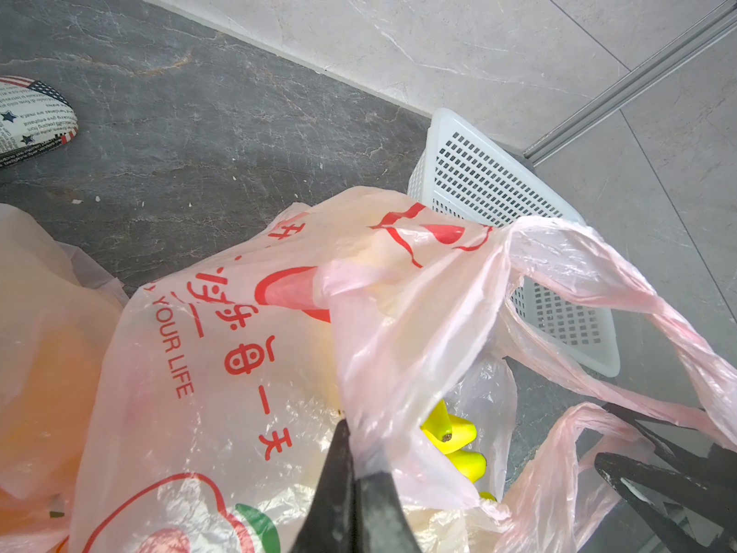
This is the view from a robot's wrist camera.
<question>What's the depth to point 221,502?</question>
<answer>115 mm</answer>
<question>At what distance from the camera does point 203,60 appear?</question>
<answer>366 mm</answer>
<question>Estimate how far from the lens point 394,492 is.</question>
<answer>68 mm</answer>
<question>From where this photo was taken, how far away is point 684,122?</question>
<answer>621 mm</answer>
<question>From where the camera sits, does point 673,119 lie nearer than point 106,123?</question>
<answer>no</answer>
